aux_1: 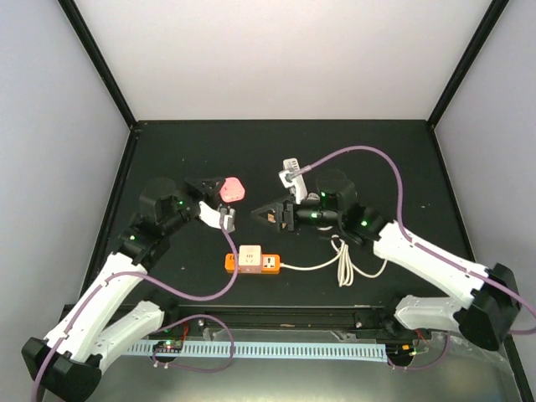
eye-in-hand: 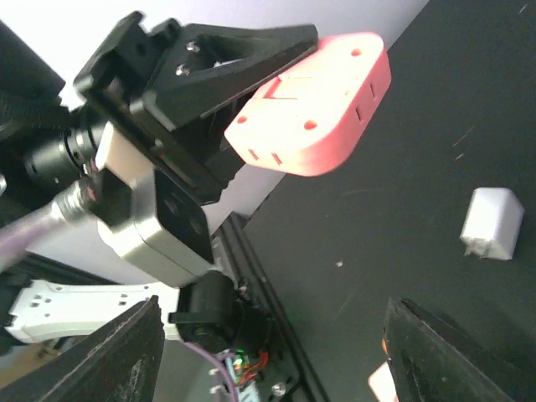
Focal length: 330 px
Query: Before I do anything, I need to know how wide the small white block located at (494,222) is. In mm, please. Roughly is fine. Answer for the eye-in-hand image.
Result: approximately 51 mm
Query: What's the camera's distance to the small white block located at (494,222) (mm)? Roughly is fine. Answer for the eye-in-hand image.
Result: approximately 283 mm
